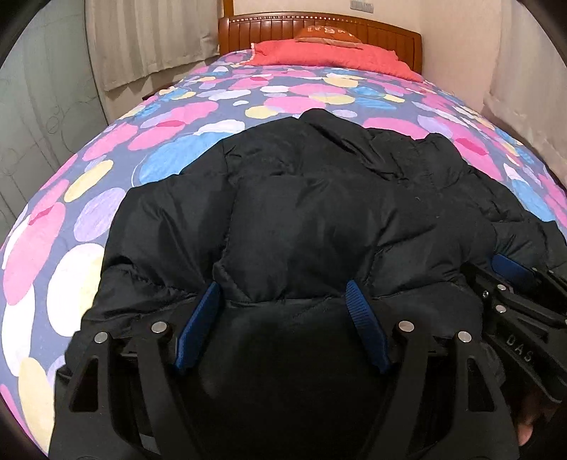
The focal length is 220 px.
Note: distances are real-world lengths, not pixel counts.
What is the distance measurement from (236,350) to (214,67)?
127.6 cm

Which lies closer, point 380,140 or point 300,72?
point 380,140

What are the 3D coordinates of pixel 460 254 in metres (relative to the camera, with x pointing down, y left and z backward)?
(0.016, -0.110, -0.103)

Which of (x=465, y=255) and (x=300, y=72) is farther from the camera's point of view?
(x=300, y=72)

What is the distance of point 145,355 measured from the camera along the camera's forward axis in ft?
0.17

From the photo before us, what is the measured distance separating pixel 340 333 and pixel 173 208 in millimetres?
109

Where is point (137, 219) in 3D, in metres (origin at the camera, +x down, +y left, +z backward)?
(-0.006, 0.088, -0.110)

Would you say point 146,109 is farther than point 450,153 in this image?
Yes

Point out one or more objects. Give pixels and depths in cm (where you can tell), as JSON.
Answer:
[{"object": "wall", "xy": [458, 59]}, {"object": "large black puffer jacket", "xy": [319, 212], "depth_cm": 11.1}, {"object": "orange cushion", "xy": [329, 35]}, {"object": "red pillow", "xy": [336, 56], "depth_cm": 81.6}, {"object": "quilt", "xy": [176, 142], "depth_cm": 27.3}, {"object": "wooden headboard", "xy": [248, 32]}]

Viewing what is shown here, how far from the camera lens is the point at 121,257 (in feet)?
0.33

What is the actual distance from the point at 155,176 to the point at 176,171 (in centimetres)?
2.8

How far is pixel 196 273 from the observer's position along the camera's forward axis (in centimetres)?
10.6

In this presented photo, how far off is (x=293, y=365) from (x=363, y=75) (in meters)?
0.98

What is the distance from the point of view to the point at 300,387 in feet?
0.21

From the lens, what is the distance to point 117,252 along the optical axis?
101 mm

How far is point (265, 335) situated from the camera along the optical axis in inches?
3.41

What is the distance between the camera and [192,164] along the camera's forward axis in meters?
0.16

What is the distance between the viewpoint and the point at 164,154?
25.0 cm
